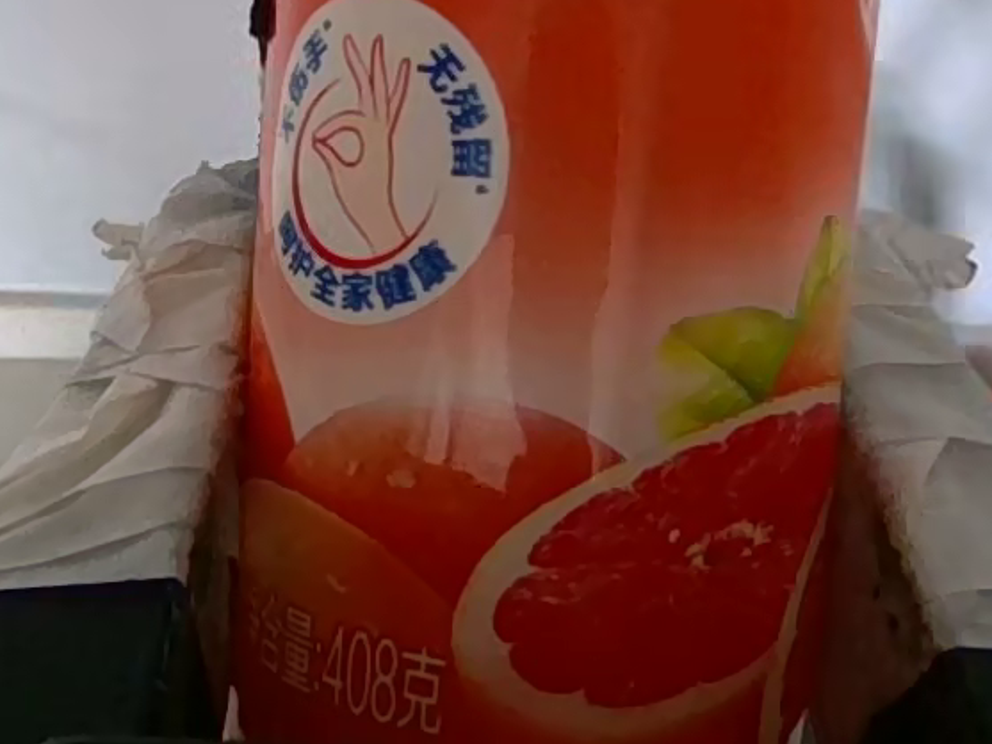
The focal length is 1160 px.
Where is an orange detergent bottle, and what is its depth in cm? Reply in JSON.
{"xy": [565, 105], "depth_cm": 8.8}
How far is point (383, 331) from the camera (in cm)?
9.3
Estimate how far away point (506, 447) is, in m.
0.09
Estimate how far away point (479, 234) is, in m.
0.09
